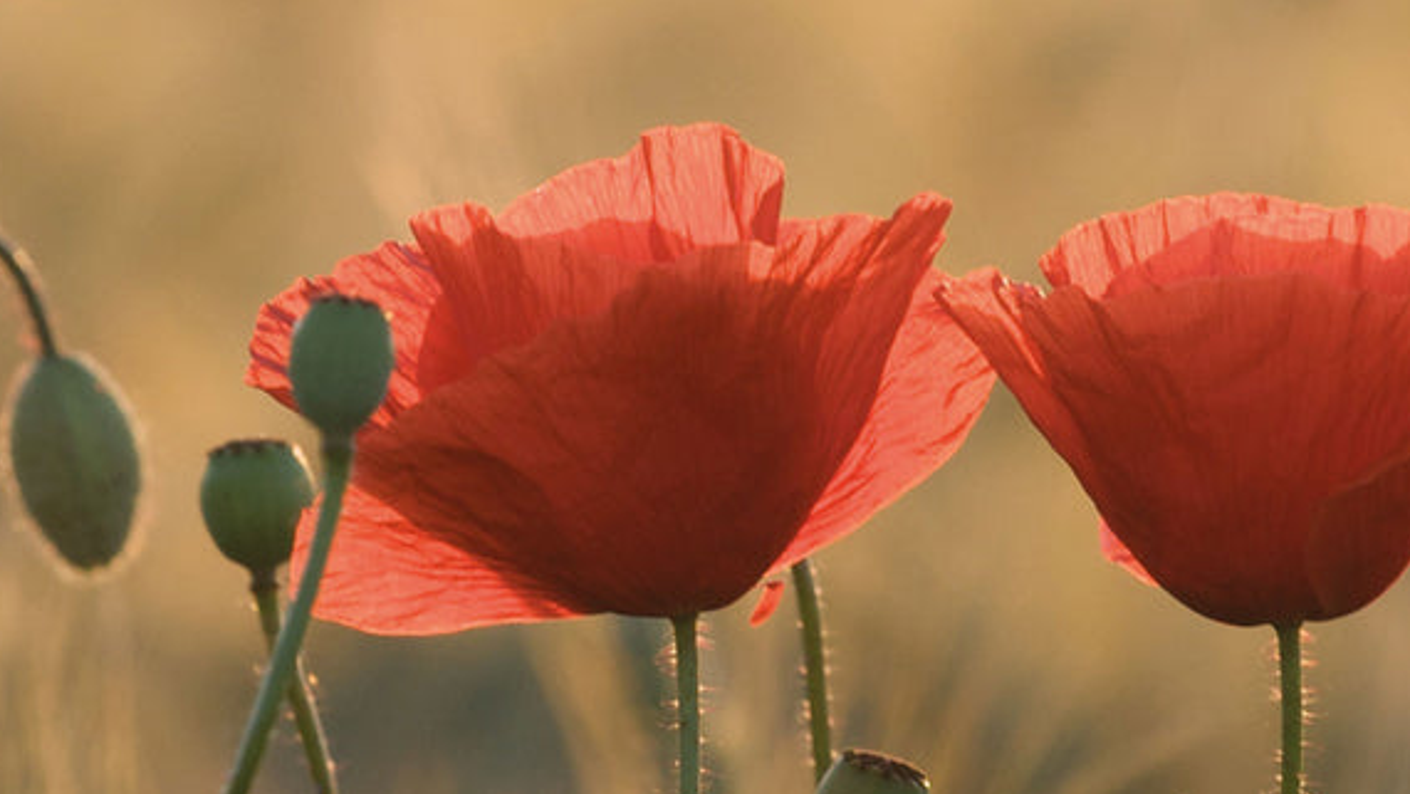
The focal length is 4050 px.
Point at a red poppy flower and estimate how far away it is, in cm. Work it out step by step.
Pixel: (636, 394)
Endpoints: (303, 535), (933, 305)
Size in the image = sqrt((933 - 303)^2 + (535 - 305)^2) = 671 px
True size ≈ 6.0 cm
Depth = focal length * true size / size in the image = 4050 * 6.0 / 671 = 36.2 cm
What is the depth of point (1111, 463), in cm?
36.1
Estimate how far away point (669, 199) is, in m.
0.387
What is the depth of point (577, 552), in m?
0.363
